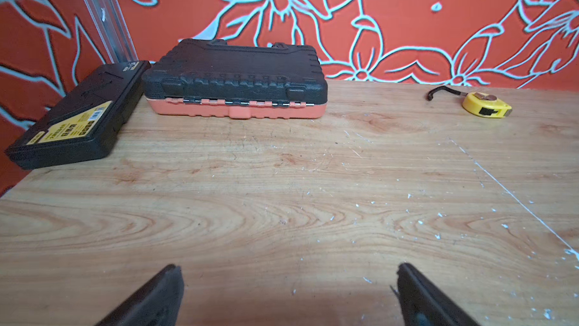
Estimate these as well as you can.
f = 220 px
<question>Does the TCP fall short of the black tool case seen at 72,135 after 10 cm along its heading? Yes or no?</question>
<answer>yes</answer>
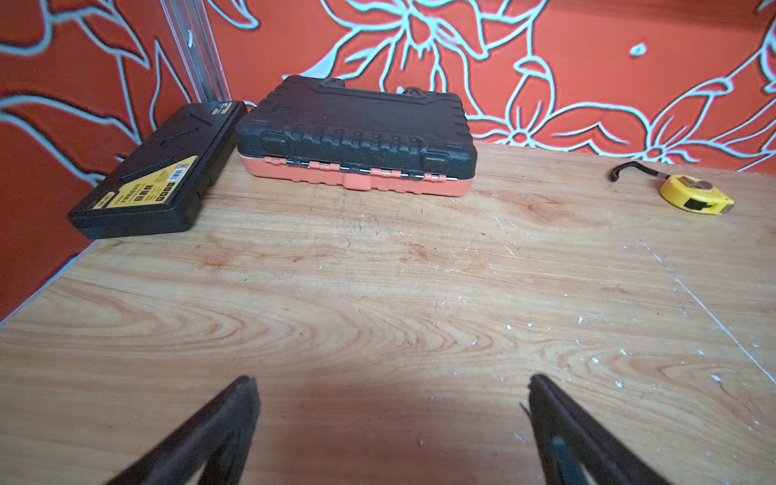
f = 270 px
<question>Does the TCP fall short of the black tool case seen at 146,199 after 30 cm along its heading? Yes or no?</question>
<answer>no</answer>
